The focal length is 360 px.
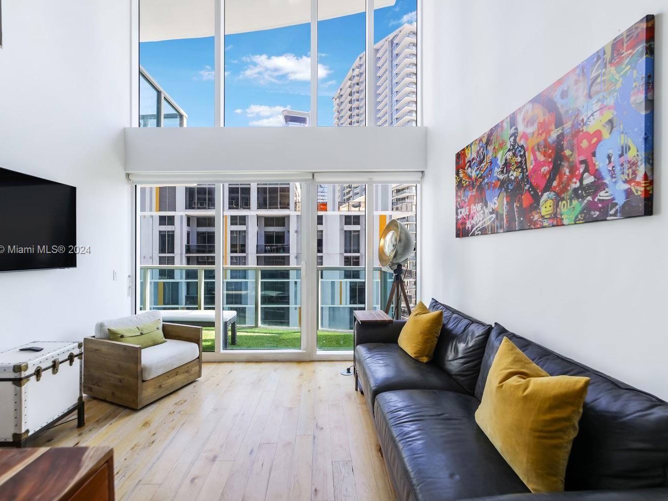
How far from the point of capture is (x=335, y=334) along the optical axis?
13.8 ft

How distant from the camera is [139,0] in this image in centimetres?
399

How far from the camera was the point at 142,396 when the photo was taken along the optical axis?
2.73 meters

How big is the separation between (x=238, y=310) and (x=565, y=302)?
3.28 metres

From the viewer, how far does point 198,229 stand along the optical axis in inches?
160

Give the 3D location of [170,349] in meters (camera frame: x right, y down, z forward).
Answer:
(-1.46, 0.88, 3.11)

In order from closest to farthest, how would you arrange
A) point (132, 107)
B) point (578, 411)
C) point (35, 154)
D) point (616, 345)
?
1. point (578, 411)
2. point (616, 345)
3. point (35, 154)
4. point (132, 107)

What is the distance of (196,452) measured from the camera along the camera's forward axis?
220 centimetres

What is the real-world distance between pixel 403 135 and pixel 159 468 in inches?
141

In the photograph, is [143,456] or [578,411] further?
[143,456]

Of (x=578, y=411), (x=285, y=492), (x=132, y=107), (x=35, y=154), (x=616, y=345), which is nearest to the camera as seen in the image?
(x=578, y=411)

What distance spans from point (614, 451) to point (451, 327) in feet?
4.62

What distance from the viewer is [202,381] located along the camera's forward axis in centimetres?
338

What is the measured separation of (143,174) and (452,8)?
11.3 feet

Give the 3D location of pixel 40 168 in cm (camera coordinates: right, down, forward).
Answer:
(-225, -63, 262)

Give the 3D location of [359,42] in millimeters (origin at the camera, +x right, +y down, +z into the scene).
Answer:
(283, -2383, 4093)

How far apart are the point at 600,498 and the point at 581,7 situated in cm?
191

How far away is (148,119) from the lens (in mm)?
4037

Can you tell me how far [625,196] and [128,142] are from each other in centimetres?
420

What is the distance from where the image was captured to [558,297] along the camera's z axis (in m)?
1.80

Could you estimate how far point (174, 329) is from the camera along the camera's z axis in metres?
3.42

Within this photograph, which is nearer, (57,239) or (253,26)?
(57,239)

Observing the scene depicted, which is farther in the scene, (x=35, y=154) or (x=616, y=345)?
(x=35, y=154)
